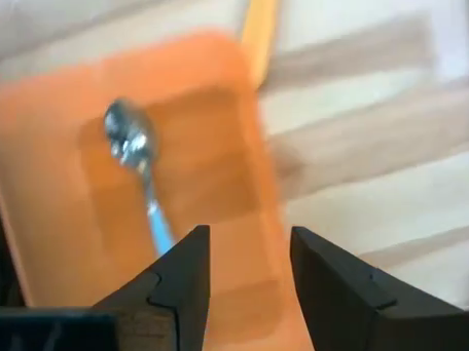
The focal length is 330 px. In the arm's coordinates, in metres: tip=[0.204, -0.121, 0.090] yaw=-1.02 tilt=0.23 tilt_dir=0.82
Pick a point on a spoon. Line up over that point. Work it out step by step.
Spoon: pixel (128, 127)
Where the gripper would land: (247, 191)
Error right in the picture ~ -0.067 m
Error up in the picture ~ 0.040 m
Picture right, in the arm's axes = (cos(yaw), sin(yaw)) = (cos(-1.02), sin(-1.02)) = (0.523, -0.852)
Picture up, in the arm's axes = (-sin(yaw), cos(yaw)) = (0.852, 0.523)
Move = error right * picture right + error up * picture up = -0.067 * (0.523, -0.852) + 0.040 * (0.852, 0.523) = (-0.001, 0.078) m
Target = tip + move = (0.204, -0.121) + (-0.001, 0.078) = (0.203, -0.043) m
Length of the move = sqrt((-0.001)**2 + 0.078**2) = 0.078 m
Already lined up (within 0.02 m)? 0.078 >= 0.02, so no
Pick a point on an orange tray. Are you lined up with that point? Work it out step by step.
Orange tray: pixel (70, 200)
Where the gripper would land: (247, 191)
Error right in the picture ~ -0.117 m
Error up in the picture ~ -0.008 m
Picture right, in the arm's axes = (cos(yaw), sin(yaw)) = (cos(-1.02), sin(-1.02)) = (0.523, -0.852)
Picture up, in the arm's axes = (-sin(yaw), cos(yaw)) = (0.852, 0.523)
Move = error right * picture right + error up * picture up = -0.117 * (0.523, -0.852) + (-0.008) * (0.852, 0.523) = (-0.068, 0.096) m
Target = tip + move = (0.204, -0.121) + (-0.068, 0.096) = (0.136, -0.025) m
Length of the move = sqrt((-0.068)**2 + 0.096**2) = 0.118 m
Lined up (within 0.02 m)? 0.118 >= 0.02, so no
